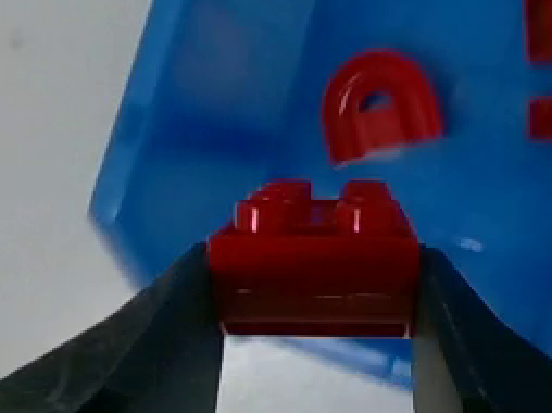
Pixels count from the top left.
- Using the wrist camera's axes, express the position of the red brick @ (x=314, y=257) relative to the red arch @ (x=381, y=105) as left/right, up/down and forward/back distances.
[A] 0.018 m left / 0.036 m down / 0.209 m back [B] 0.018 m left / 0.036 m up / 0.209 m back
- [A]
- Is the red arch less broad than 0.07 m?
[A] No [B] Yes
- [B]
